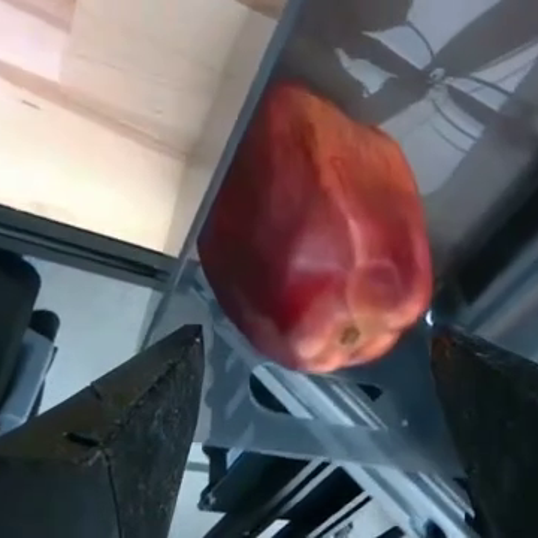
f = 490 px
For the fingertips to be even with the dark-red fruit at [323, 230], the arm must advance 2.3 cm.
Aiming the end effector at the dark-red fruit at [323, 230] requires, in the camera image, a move up.
